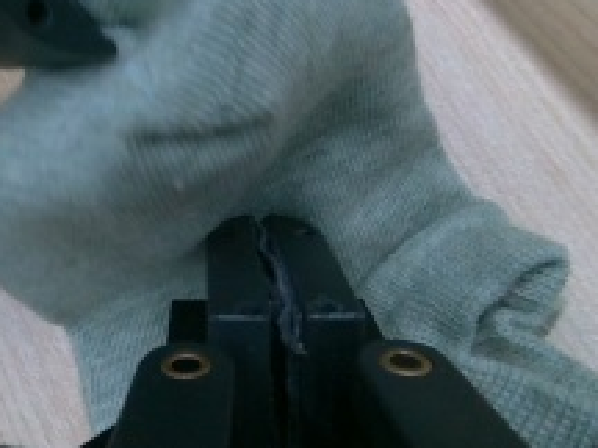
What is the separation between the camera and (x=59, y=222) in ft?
0.263

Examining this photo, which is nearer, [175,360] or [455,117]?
[175,360]

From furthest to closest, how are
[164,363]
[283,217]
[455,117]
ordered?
1. [455,117]
2. [283,217]
3. [164,363]

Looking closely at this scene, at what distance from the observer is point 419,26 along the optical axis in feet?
0.434

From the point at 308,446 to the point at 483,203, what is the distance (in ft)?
0.186

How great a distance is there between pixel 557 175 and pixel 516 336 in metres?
0.040

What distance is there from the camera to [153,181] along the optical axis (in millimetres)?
74

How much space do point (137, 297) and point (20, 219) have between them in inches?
0.90

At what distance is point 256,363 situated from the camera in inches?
2.74

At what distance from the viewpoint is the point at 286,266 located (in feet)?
0.260

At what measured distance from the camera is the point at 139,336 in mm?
94

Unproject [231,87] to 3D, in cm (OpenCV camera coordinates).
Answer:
(-0.9, -1.7, 7.4)

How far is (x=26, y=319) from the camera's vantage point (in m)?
0.111

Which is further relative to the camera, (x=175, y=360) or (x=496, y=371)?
(x=496, y=371)

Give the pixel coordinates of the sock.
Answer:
(233, 100)

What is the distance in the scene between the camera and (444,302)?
97 millimetres

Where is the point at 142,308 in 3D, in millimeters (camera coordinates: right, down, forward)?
(-25, 14, 94)
